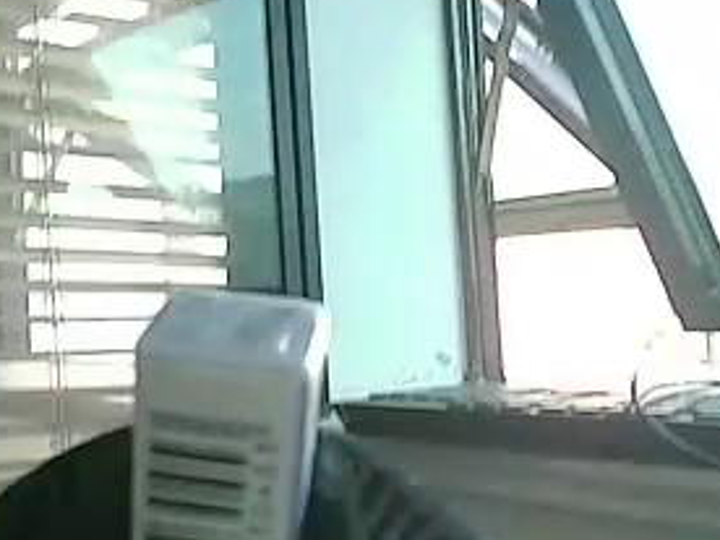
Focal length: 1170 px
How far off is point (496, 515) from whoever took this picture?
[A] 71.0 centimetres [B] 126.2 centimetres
A
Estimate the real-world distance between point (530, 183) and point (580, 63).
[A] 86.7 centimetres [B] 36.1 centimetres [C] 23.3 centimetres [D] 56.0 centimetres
B
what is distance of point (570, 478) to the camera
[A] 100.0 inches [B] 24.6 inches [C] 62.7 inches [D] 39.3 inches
B
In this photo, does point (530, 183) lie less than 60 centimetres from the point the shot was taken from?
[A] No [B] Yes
A
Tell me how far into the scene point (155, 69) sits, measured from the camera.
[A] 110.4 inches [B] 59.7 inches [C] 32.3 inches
C
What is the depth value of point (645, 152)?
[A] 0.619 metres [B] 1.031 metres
B
